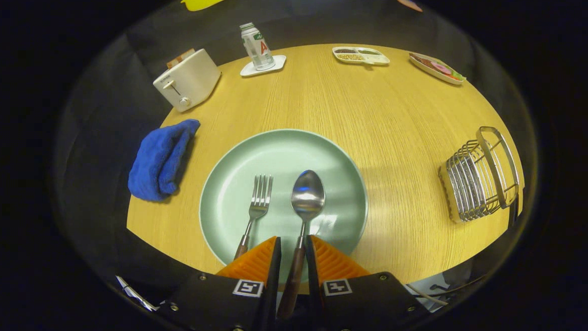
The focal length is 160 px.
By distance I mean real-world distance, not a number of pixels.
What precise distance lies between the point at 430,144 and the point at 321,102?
197 mm

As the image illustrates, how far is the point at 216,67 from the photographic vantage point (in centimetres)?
41.8

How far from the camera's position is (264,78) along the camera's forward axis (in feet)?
1.24

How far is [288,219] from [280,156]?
9.1 centimetres

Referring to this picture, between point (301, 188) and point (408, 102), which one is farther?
point (408, 102)

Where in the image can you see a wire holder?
(478, 175)

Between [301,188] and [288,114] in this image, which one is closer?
[301,188]

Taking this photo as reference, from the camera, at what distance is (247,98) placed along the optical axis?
0.34 m

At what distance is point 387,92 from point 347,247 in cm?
30.5

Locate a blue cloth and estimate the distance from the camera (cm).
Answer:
[161,160], 20.8 cm

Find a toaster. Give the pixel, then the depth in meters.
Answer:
[187,79], 0.280 meters

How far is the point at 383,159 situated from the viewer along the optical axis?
0.613 feet

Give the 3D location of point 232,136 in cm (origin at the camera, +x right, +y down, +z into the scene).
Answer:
(-10.9, -5.9, 27.6)

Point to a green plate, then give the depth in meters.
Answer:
(251, 157), 0.223 meters

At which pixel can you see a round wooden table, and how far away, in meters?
(372, 111), 0.232 meters

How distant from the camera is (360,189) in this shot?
15.2cm

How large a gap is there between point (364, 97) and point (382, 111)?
0.05 m

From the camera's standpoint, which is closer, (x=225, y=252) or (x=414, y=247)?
(x=414, y=247)

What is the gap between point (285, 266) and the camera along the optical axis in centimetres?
14.0

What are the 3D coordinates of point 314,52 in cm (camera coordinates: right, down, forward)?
(7.0, -45.2, 43.7)

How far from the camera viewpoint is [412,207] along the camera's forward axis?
0.480 ft

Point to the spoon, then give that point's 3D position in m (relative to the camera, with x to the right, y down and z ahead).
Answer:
(306, 197), at (0.013, 0.038, 0.169)

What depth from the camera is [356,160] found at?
0.20 metres
